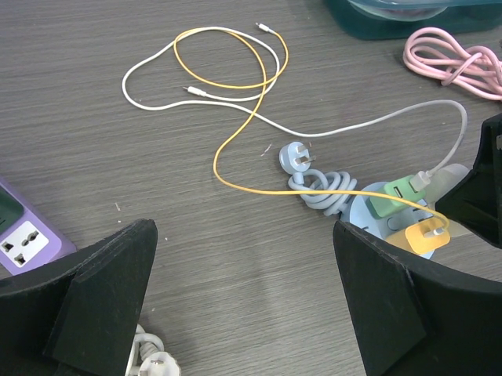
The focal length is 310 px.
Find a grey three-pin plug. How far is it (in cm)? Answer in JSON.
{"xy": [297, 157], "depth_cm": 35.1}
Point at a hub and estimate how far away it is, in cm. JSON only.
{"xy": [362, 215], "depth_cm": 33.1}
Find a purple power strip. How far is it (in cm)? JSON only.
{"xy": [23, 236], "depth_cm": 29.2}
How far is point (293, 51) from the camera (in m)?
0.449
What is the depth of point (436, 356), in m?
0.073
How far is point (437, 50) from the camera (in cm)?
44.9
